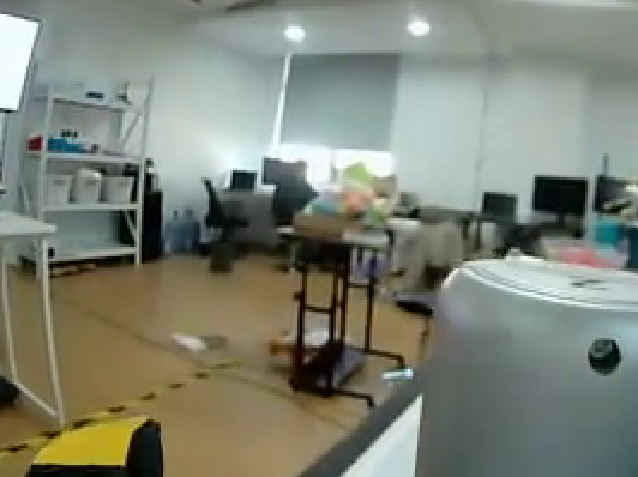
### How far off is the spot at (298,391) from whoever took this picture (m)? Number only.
2.33

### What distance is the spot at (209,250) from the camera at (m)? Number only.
5.54

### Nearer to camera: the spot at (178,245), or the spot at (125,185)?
spot at (125,185)

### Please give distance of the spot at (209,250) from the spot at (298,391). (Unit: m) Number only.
3.44

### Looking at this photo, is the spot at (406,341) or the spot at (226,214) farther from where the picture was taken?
spot at (226,214)

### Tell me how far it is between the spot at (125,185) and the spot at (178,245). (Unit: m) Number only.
1.01

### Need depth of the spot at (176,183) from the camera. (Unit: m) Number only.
5.31

